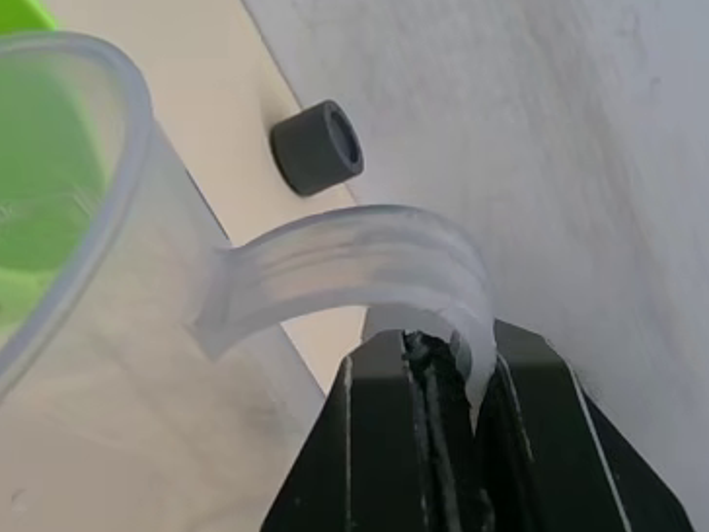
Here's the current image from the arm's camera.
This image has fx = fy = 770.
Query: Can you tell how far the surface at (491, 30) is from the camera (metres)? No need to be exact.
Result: 0.67 m.
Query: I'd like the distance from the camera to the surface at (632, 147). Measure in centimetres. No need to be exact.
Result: 70 cm.
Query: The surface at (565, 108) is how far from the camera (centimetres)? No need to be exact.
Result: 70 cm.
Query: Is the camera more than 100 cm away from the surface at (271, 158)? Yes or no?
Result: No.
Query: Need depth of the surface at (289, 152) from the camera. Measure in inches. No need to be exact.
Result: 25 in.
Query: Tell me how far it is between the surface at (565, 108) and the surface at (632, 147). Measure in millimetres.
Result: 74 mm.
